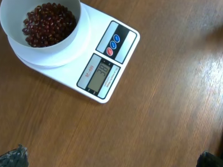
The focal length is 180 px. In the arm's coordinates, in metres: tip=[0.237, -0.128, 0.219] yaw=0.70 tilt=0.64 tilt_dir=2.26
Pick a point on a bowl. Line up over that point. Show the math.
Bowl: pixel (42, 21)
Where the gripper would land: (113, 139)
Offset right in the picture ~ -0.121 m
Offset up in the picture ~ 0.198 m
Picture right, in the arm's axes = (cos(yaw), sin(yaw)) = (cos(0.70), sin(0.70)) = (0.765, 0.644)
Picture up, in the arm's axes = (-sin(yaw), cos(yaw)) = (-0.644, 0.765)
Move = offset right * picture right + offset up * picture up = -0.121 * (0.765, 0.644) + 0.198 * (-0.644, 0.765) = (-0.220, 0.074) m
Target = tip + move = (0.237, -0.128) + (-0.220, 0.074) = (0.017, -0.054) m
Distance to move = sqrt((-0.220)**2 + 0.074**2) = 0.232 m
Lined up before the move (within 0.02 m)? 0.232 >= 0.02, so no
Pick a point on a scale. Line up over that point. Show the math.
Scale: pixel (104, 68)
Where the gripper would land: (113, 139)
Offset right in the picture ~ -0.017 m
Offset up in the picture ~ 0.126 m
Picture right, in the arm's axes = (cos(yaw), sin(yaw)) = (cos(0.70), sin(0.70)) = (0.765, 0.644)
Picture up, in the arm's axes = (-sin(yaw), cos(yaw)) = (-0.644, 0.765)
Move = offset right * picture right + offset up * picture up = -0.017 * (0.765, 0.644) + 0.126 * (-0.644, 0.765) = (-0.094, 0.085) m
Target = tip + move = (0.237, -0.128) + (-0.094, 0.085) = (0.143, -0.043) m
Distance to move = sqrt((-0.094)**2 + 0.085**2) = 0.127 m
Lined up before the move (within 0.02 m)? 0.127 >= 0.02, so no
